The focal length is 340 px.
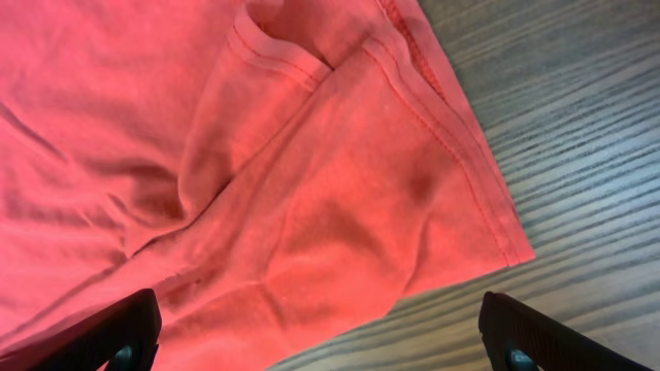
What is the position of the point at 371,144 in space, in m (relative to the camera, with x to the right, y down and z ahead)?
(0.023, -0.020, 0.171)

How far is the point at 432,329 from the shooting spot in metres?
0.21

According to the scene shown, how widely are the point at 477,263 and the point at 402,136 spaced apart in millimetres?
85

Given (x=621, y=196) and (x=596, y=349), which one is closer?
(x=596, y=349)

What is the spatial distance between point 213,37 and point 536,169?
17.3cm

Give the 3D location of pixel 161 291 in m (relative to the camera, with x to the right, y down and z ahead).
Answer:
(-0.107, 0.069, 0.215)

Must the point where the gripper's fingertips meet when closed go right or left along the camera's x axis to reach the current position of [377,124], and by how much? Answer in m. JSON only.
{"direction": "right", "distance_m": 0.026}

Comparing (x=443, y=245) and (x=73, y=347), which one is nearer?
(x=73, y=347)

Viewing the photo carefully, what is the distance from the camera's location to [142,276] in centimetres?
21.2

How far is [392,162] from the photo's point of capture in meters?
0.17

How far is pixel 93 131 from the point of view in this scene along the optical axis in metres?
0.18

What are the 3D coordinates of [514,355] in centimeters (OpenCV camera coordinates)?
(4.6, 4.2, 8.2)

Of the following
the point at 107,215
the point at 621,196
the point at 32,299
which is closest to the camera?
the point at 621,196

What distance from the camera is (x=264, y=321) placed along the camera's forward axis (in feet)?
0.71

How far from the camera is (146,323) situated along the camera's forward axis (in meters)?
0.09

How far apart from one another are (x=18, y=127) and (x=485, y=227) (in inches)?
10.30

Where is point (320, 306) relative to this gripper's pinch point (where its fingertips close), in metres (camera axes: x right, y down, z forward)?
(-0.004, 0.041, 0.114)

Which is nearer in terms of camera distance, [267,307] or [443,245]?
[443,245]

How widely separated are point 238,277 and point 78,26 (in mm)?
157

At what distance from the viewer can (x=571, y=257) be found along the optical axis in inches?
7.22

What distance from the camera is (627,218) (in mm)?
173

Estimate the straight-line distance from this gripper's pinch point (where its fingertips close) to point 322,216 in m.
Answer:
0.09

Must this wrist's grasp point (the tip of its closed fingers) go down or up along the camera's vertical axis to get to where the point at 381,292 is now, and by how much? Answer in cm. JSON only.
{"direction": "down", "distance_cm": 3.0}

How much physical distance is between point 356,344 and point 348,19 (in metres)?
0.19

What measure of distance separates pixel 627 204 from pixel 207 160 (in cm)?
22.1

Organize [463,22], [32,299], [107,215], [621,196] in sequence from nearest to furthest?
[463,22] → [621,196] → [107,215] → [32,299]

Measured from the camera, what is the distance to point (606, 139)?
6.32 inches
